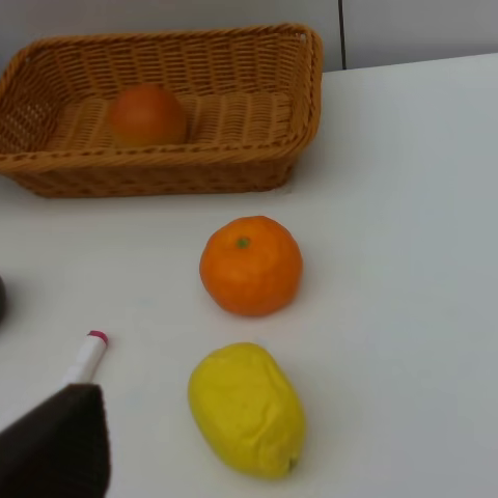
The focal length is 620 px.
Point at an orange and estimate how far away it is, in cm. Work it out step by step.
Location: (250, 266)
Opposite edges: (211, 295), (294, 240)
Apparent size = √((294 - 211)² + (295 - 240)²) = 100 px
Real size ≈ 6.9 cm
Depth = focal length · real size / apparent size = 620 · 6.9 / 100 = 42.8 cm
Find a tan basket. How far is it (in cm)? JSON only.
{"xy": [305, 73], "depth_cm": 56.9}
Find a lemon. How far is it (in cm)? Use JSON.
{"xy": [247, 408], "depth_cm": 34.6}
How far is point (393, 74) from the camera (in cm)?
65.6
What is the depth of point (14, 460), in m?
0.088
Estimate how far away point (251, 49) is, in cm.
61.5
